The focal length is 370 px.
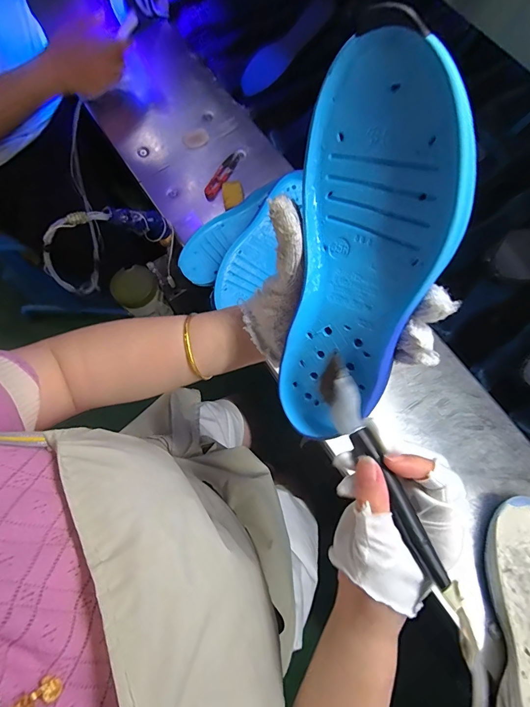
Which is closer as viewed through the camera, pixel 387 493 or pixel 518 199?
pixel 387 493

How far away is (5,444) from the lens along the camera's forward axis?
0.700ft

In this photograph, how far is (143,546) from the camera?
0.22 meters

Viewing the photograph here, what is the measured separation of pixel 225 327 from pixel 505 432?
1.485 ft

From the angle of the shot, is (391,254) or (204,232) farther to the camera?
(204,232)

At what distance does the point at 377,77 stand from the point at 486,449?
500mm

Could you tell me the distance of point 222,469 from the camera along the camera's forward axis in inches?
18.13

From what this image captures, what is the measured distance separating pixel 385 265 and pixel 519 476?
0.45m

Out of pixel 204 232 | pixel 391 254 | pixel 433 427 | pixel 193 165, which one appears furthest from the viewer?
pixel 193 165

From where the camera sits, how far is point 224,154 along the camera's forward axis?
2.163 feet

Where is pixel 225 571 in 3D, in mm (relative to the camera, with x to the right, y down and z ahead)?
(-27, 150, 256)

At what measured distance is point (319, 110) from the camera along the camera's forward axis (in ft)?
0.65

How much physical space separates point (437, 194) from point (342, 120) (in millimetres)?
65

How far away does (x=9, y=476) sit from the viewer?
0.685ft

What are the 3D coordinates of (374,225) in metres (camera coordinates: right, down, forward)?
(0.066, -0.077, 0.224)

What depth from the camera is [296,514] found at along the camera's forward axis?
57.4 cm

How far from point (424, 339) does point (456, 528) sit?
116 mm

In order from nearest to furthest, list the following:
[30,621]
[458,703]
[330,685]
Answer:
[30,621]
[330,685]
[458,703]

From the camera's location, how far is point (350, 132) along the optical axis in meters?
0.20

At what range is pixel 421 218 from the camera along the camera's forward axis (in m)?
0.21

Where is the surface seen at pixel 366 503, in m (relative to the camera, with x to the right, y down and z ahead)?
(0.062, 0.091, 0.226)

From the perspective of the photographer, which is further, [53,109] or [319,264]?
[53,109]

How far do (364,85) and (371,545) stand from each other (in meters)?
0.25
